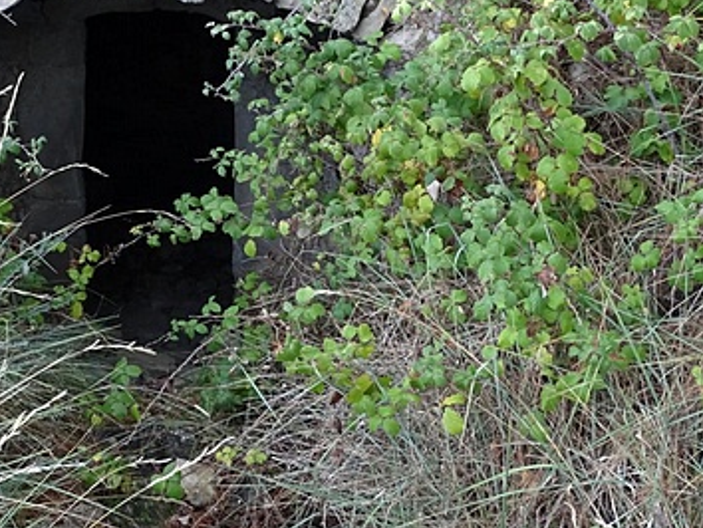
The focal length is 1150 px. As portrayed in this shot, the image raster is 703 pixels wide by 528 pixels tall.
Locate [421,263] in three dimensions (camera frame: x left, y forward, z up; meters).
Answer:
(-0.19, 3.23, 0.00)

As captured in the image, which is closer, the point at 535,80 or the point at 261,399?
the point at 535,80

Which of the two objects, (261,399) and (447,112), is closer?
(447,112)

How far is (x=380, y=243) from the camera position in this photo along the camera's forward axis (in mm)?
3293

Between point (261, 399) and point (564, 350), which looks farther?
point (261, 399)

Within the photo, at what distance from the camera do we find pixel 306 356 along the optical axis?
2.93 m

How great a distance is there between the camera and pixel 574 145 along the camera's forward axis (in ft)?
9.03

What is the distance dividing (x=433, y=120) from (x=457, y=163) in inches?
15.6

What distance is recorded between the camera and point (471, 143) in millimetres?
2930

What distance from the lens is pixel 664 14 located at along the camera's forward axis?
334cm

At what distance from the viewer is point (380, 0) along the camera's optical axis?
4048mm

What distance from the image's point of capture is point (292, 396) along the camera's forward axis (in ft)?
11.5

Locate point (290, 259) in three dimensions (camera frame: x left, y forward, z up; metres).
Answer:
(0.25, 4.60, 0.02)

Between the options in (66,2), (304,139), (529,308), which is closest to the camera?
(529,308)

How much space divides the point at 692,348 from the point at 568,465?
404 mm

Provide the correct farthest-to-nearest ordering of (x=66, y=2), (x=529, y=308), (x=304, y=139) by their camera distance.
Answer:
(x=66, y=2) > (x=304, y=139) > (x=529, y=308)

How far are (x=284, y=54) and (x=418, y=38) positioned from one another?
83cm

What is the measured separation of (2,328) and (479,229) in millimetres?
1649

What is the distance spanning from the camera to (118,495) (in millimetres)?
3636

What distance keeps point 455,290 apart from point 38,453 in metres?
1.23

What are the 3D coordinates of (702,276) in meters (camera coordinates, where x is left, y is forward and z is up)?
(-0.82, 2.90, -0.03)

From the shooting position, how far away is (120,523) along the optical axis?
358 centimetres

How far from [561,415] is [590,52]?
3.74 ft
